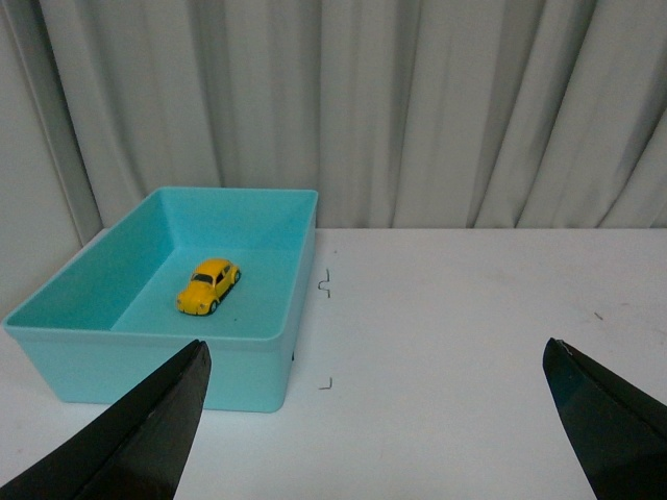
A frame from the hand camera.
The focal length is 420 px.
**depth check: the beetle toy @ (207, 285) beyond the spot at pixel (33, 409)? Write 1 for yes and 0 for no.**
1

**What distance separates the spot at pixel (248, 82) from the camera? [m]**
approx. 0.544 meters

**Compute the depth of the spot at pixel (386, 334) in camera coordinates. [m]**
approx. 0.488 meters

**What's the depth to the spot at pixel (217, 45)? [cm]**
approx. 52.8 centimeters

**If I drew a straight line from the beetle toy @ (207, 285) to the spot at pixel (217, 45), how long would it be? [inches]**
approx. 12.1 inches

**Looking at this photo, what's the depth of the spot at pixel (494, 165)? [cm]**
approx. 62.2 centimeters

